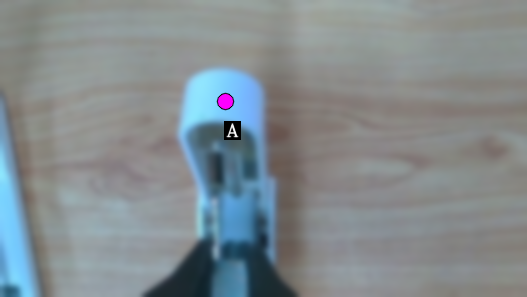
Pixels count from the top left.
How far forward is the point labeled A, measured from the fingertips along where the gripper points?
about 9 millimeters
